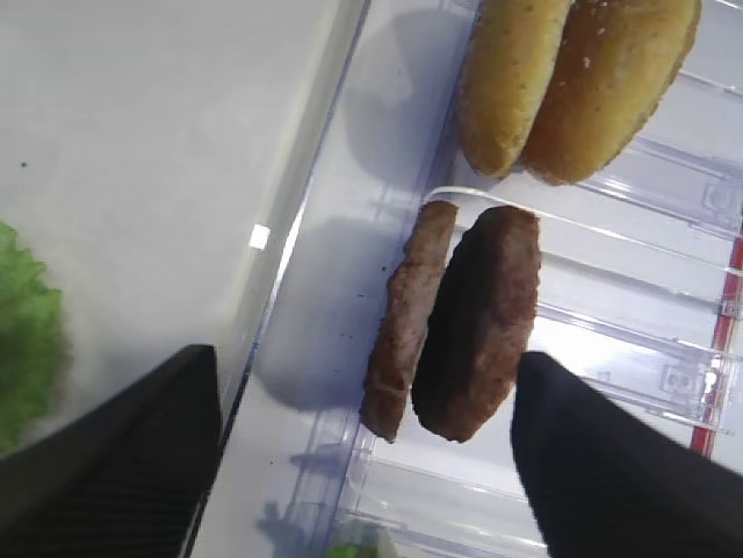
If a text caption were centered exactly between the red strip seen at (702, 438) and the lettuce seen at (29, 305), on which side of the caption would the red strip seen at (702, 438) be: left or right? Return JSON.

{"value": "right"}

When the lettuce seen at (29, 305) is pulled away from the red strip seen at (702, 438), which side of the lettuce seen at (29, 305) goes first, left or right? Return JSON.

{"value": "left"}

